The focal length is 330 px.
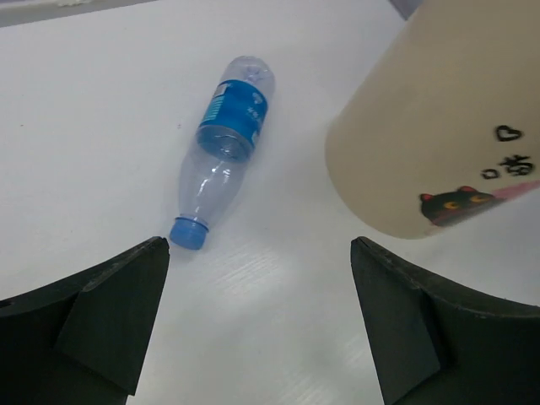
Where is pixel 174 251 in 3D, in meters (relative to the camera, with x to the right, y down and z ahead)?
(-0.097, 0.043, 0.326)

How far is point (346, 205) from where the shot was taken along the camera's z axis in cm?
39.8

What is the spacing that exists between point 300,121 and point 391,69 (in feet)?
0.504

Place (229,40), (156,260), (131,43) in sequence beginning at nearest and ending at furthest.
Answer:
(156,260) → (131,43) → (229,40)

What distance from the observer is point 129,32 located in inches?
16.30

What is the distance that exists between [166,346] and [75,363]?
23.2 centimetres

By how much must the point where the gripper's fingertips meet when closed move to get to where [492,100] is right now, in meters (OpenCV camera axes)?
(0.153, -0.087, 0.068)

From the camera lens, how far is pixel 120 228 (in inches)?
12.64

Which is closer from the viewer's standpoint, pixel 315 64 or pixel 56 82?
pixel 56 82

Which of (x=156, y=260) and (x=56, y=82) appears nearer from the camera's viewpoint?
(x=156, y=260)

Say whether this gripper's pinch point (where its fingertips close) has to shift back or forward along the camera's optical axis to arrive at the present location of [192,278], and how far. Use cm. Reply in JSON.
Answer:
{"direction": "forward", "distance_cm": 17.1}

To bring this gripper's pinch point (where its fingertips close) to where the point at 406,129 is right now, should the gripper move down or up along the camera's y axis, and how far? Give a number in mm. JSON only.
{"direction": "up", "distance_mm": 83}

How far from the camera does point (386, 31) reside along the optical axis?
1.809 feet

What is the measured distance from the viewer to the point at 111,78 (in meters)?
0.382

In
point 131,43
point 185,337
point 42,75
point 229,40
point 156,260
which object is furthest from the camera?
point 229,40

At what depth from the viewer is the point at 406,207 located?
1.099 feet

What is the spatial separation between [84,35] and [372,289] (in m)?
0.451

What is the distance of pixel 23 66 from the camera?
360 millimetres

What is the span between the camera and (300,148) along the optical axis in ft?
1.356

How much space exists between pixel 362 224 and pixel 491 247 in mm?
189

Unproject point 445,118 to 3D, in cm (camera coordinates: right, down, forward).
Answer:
(13.1, -6.7, 24.8)

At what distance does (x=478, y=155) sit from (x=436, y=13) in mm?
110

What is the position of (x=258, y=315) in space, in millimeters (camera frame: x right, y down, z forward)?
(-14, 107, 324)

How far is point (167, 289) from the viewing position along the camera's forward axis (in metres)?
0.311

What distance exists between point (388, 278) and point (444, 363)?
0.035 meters

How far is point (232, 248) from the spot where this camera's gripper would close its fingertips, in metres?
0.198

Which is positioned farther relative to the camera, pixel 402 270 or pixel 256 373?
pixel 256 373
